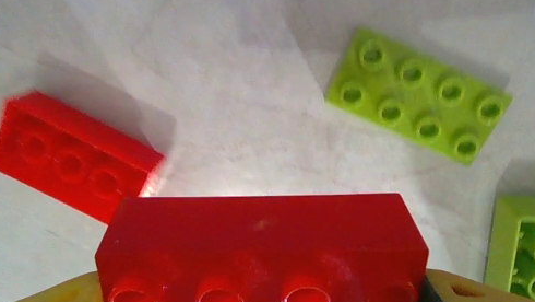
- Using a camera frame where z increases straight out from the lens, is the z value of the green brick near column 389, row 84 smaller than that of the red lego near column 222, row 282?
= no
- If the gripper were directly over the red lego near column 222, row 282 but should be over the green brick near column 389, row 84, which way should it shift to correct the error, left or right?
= right
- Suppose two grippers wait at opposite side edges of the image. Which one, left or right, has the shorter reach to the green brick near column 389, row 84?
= right
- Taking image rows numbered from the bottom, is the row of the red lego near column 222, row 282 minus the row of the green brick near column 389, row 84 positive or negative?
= negative
